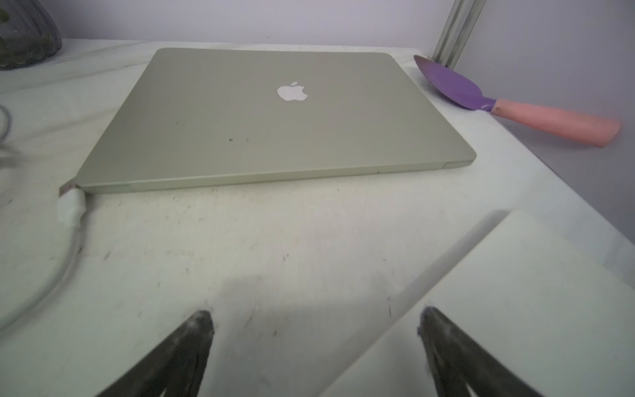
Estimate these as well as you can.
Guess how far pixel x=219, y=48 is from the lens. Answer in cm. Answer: 33.6
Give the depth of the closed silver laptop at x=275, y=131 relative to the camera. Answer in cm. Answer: 19.5
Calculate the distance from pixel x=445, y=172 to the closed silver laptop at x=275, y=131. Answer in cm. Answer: 15.5
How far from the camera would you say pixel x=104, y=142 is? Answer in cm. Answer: 17.1
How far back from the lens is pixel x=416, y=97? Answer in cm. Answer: 25.9
